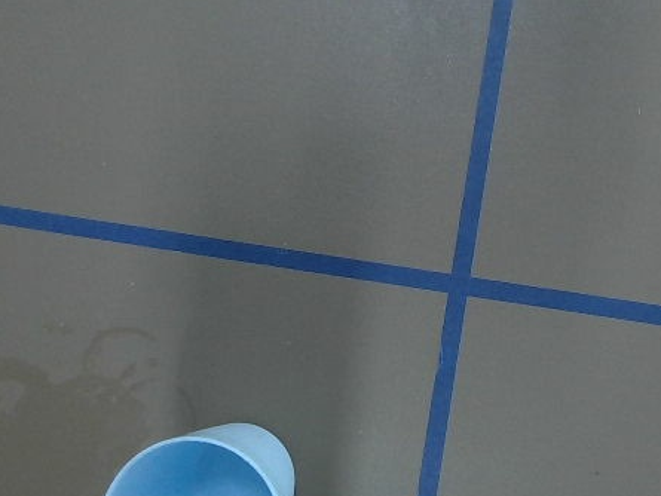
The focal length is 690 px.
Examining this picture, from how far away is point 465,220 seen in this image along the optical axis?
0.350 metres

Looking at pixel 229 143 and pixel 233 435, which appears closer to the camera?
pixel 233 435

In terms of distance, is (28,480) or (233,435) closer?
(233,435)

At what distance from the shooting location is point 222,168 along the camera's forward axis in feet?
1.197

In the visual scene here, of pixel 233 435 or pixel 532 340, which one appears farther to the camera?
pixel 532 340

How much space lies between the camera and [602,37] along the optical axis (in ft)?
1.135

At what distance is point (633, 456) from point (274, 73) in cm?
27.0

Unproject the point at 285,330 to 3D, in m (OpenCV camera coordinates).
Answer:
(-0.023, 0.043, 0.358)

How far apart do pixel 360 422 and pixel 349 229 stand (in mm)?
100

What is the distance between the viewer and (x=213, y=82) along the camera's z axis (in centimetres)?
36.8

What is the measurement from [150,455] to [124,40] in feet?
0.710

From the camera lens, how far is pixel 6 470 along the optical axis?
370 mm

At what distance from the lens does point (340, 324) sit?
1.164 feet

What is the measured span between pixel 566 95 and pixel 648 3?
0.063 m

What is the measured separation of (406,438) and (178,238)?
15.7 cm

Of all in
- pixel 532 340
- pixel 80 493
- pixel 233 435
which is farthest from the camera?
pixel 80 493

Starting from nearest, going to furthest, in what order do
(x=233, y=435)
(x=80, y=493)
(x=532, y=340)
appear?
(x=233, y=435) < (x=532, y=340) < (x=80, y=493)

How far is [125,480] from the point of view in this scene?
28.6 centimetres

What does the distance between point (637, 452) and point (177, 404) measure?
237 millimetres

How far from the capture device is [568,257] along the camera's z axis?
0.343m

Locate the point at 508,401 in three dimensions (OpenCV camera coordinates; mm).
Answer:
(91, 78, 344)

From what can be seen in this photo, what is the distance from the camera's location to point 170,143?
369 millimetres

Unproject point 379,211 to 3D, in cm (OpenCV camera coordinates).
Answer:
(2.6, -1.9, 35.5)
